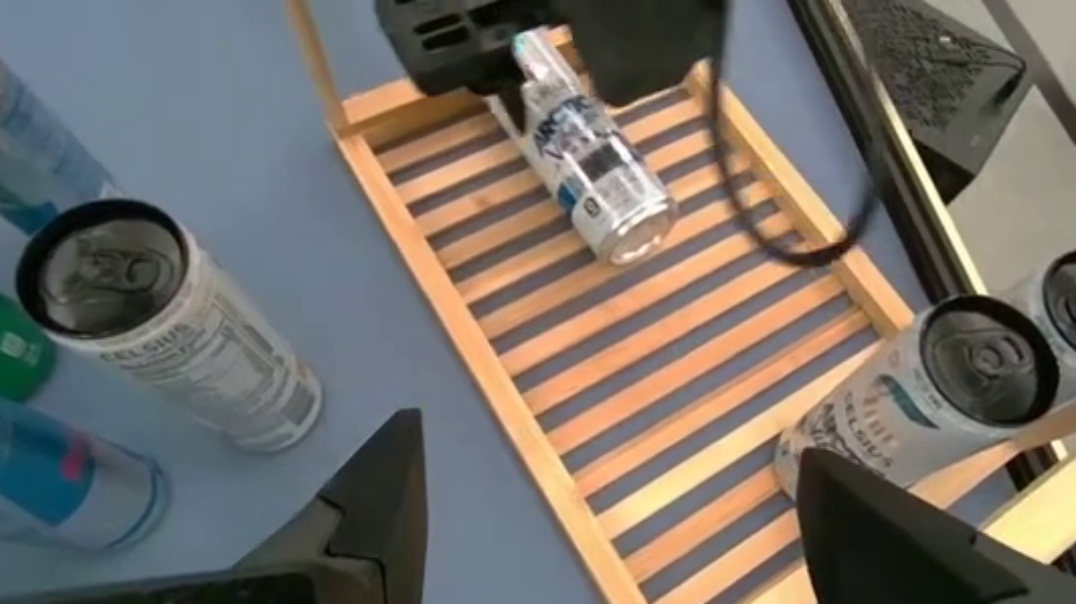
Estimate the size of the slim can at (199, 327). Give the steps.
Physical span ≈ 15.1 cm
Endpoints: (36, 234), (320, 397)
Span in the image = √((320 − 36)² + (397 − 234)²) = 327 px
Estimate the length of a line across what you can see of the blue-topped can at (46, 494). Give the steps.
Physical span ≈ 5.3 cm
Endpoints: (39, 542), (58, 420)
Span in the image = √((58 − 39)² + (542 − 420)²) = 123 px
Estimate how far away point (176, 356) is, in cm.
23.7
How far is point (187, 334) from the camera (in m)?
0.233
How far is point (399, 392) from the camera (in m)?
0.374
